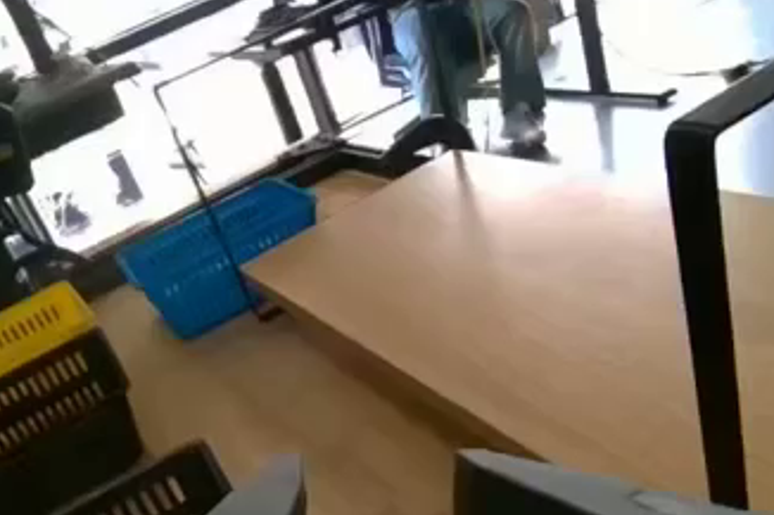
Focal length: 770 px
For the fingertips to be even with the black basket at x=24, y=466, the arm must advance 28.4 centimetres.
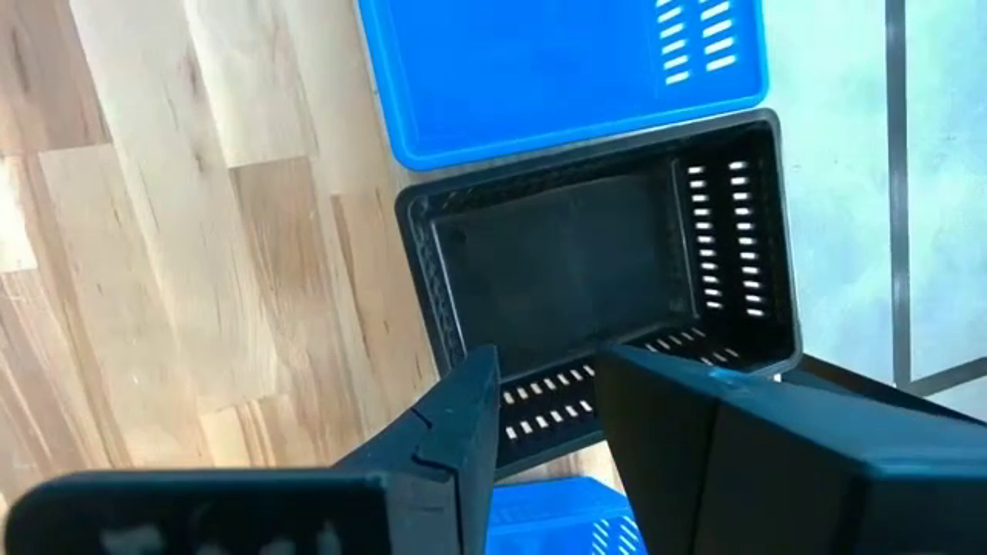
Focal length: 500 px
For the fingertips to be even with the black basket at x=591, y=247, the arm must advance 16.6 centimetres.
